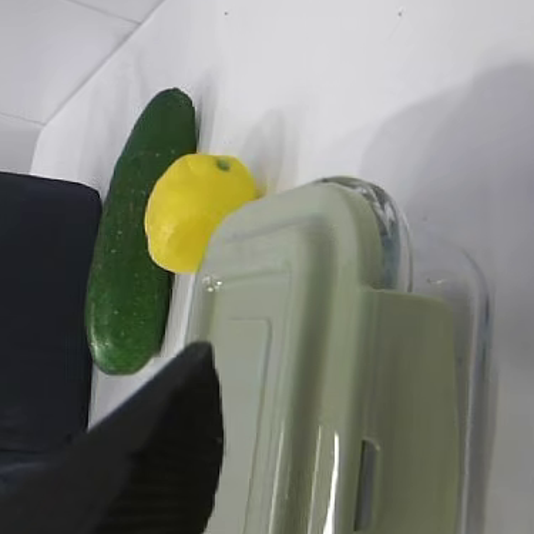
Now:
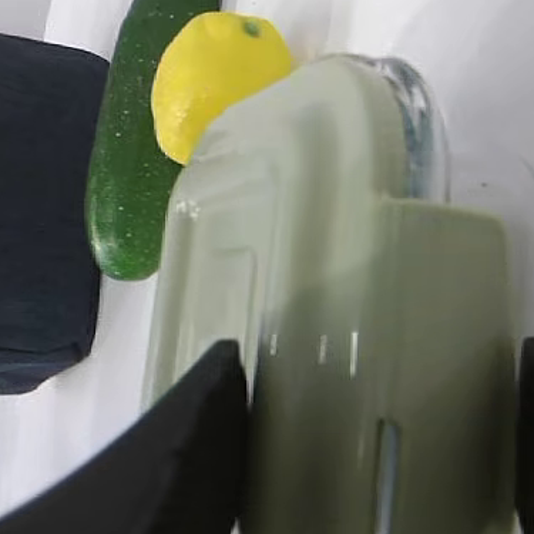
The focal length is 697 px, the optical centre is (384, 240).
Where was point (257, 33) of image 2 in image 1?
[227, 168]
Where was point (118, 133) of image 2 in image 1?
[113, 250]
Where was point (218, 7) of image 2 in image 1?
[195, 146]
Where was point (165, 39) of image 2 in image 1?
[154, 173]
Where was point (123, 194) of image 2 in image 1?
[117, 300]
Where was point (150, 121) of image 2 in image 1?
[141, 239]
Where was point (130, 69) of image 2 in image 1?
[123, 197]
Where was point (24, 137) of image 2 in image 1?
[26, 259]
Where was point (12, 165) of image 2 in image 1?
[14, 285]
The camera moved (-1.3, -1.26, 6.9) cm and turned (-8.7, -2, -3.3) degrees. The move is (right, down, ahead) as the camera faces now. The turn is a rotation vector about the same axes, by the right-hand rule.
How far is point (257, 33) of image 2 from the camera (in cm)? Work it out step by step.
Match in image 1: (227, 168)
Lens distortion: small
Corrected for the turn = (227, 168) rotated by (8.7, 2, 3.3) degrees = (256, 51)
Parallax in y = 51 - 33 = 18 px
Pixels from centre = 51 - 240 = -189 px
Depth = (focal length * move down - pixels from centre * move ahead) / parallax = (697 * (-1.26) - (-189) * 6.9) / 18 = (-878.22 - (-1304.1)) / 18 = 425.88 / 18 = 23.7 cm
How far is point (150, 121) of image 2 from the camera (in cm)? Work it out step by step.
Match in image 1: (141, 239)
Lens distortion: small
Corrected for the turn = (141, 239) rotated by (8.7, 2, 3.3) degrees = (168, 120)
Parallax in x = 168 - 150 = 18 px
Pixels from centre = 168 - 384 = -216 px
Depth = (focal length * move right - pixels from centre * move ahead) / parallax = (697 * (-1.3) - (-216) * 6.9) / 18 = (-906.1 - (-1490.4)) / 18 = 584.3 / 18 = 32.5 cm
